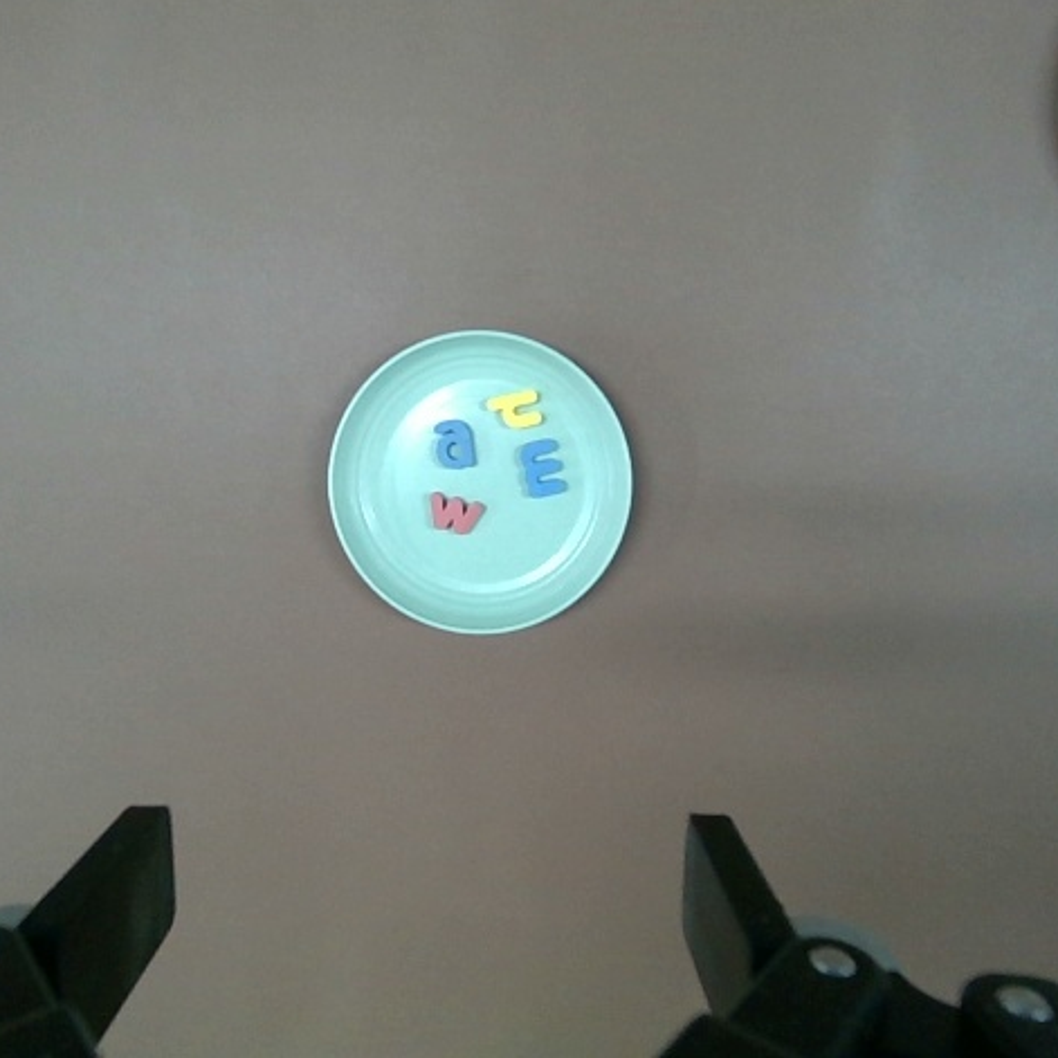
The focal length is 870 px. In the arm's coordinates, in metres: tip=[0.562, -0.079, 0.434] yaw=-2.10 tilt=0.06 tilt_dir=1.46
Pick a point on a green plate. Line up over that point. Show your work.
Green plate: at (481, 468)
Going straight down, the gripper lands at: (506, 547)
Error right in the picture ≈ -0.016 m
Error up in the picture ≈ 0.055 m
Picture right, in the arm's axes = (cos(yaw), sin(yaw)) = (cos(-2.10), sin(-2.10)) = (-0.505, -0.863)
Picture up, in the arm's axes = (-sin(yaw), cos(yaw)) = (0.863, -0.505)
Move = error right × picture right + error up × picture up = -0.016 × (-0.505, -0.863) + 0.055 × (0.863, -0.505) = (0.056, -0.014) m
New position = tip + move = (0.562, -0.079) + (0.056, -0.014) = (0.618, -0.093) m
Distance to move = √(0.056² + (-0.014)²) = 0.058 m
Lined up before the move (within 0.02 m)? 0.058 ≥ 0.02, so no
